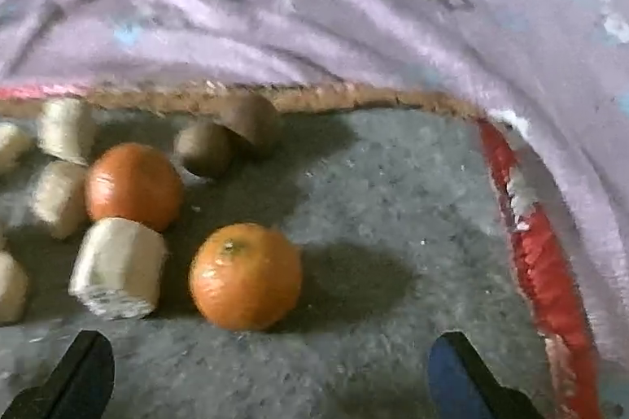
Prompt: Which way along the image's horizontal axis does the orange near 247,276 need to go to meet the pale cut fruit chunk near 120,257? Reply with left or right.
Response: left

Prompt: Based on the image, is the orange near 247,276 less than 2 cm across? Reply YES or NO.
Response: NO

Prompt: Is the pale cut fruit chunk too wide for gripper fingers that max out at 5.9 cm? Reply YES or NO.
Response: NO

